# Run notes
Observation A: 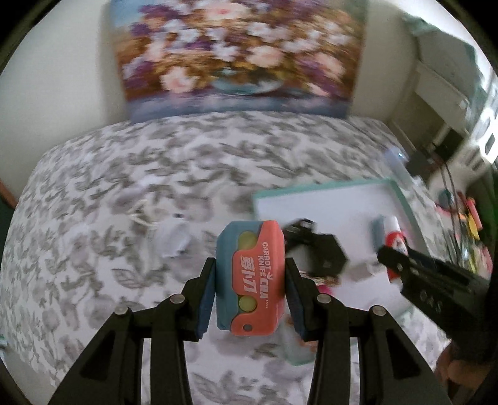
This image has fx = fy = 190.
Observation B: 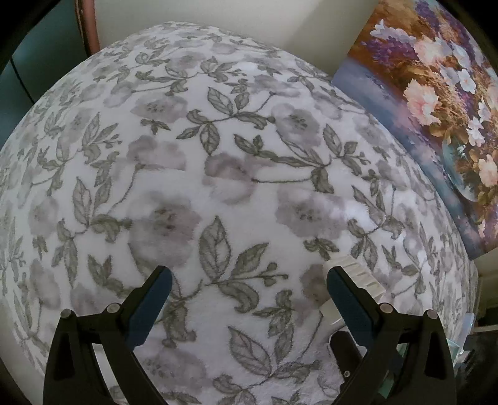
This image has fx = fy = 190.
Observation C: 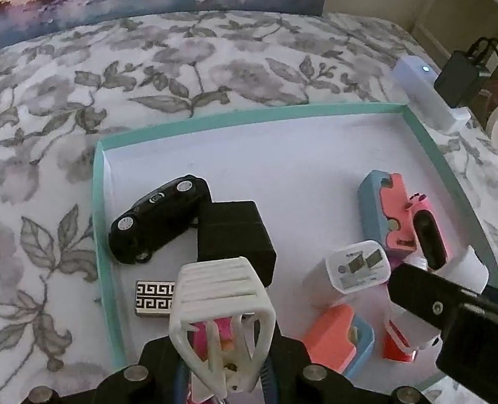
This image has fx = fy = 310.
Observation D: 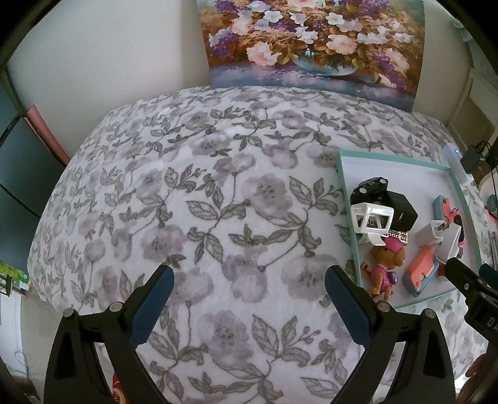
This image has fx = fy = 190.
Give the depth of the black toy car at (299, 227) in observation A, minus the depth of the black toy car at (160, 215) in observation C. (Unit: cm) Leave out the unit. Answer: 5.3
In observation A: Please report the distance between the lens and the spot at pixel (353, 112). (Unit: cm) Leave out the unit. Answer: 47.8
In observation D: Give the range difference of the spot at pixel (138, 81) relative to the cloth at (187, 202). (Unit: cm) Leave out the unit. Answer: 21.5
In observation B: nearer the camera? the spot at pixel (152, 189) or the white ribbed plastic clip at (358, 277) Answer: white ribbed plastic clip at (358, 277)
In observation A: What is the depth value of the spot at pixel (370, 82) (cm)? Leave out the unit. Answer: 39.4
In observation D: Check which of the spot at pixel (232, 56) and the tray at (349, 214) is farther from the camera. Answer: spot at pixel (232, 56)
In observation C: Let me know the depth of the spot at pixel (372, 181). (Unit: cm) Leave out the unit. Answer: 23.4
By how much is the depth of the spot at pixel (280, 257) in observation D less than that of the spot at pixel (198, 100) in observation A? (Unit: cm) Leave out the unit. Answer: 16.6
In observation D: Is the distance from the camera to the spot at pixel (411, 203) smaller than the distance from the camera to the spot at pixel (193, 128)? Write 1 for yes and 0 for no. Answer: 1
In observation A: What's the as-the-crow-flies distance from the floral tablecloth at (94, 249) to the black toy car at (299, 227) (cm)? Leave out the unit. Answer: 32.6
